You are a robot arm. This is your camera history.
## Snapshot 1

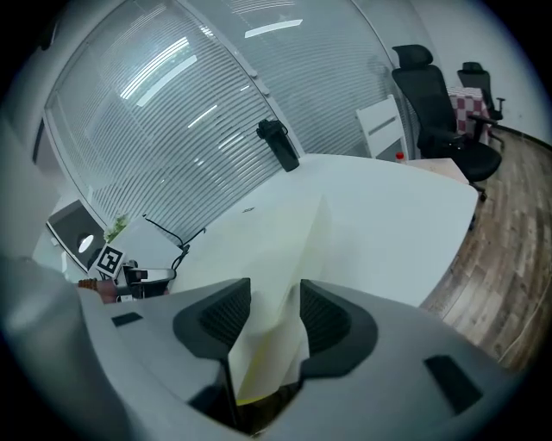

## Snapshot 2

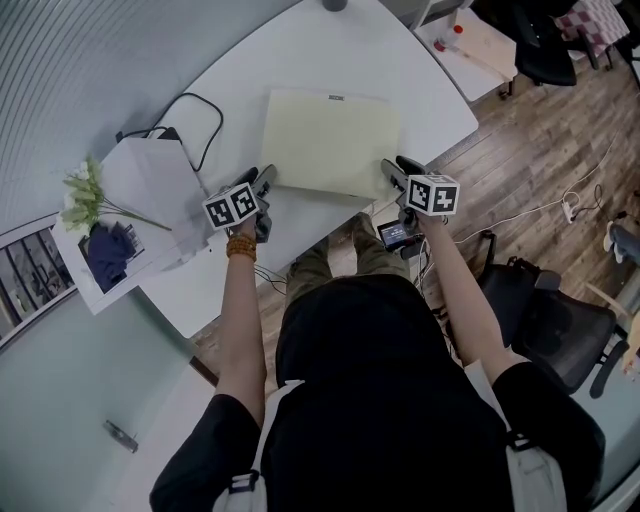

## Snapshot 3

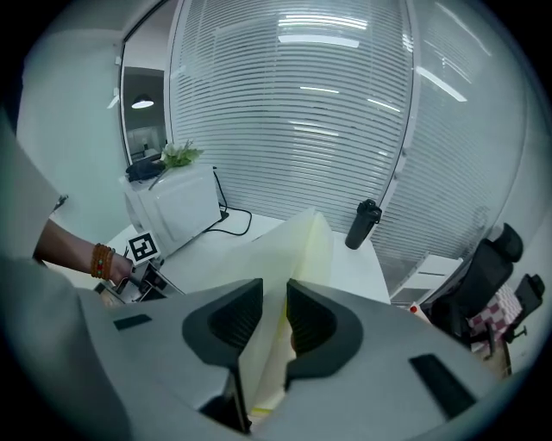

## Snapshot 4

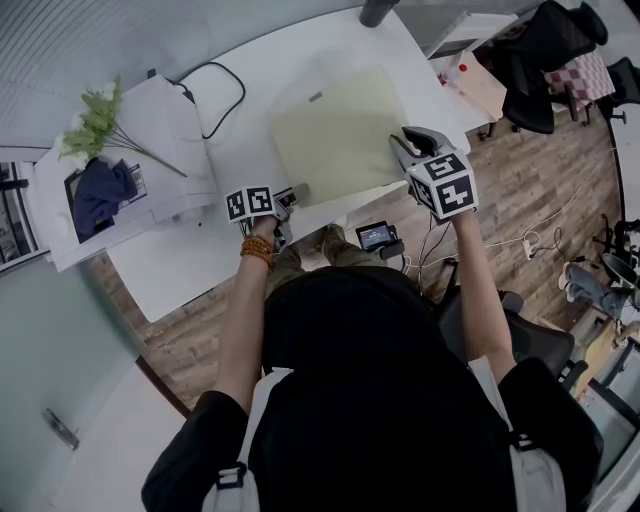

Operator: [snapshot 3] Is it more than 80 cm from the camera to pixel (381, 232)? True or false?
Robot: False.
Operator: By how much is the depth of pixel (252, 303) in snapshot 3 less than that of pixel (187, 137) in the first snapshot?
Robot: 33.8 cm.
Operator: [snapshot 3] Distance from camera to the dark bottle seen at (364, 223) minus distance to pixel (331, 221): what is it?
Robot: -16.2 cm.
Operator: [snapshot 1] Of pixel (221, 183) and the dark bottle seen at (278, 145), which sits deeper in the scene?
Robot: Pixel (221, 183).
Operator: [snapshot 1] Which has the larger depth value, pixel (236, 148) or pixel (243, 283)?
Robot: Pixel (236, 148).
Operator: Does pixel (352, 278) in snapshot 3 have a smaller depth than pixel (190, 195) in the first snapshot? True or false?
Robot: True.
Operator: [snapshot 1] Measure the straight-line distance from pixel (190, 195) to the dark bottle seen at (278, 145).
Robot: 44.1 cm.
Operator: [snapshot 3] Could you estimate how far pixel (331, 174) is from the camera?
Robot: 48.2 cm.
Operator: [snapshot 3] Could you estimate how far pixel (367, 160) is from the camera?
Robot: 41.1 cm.
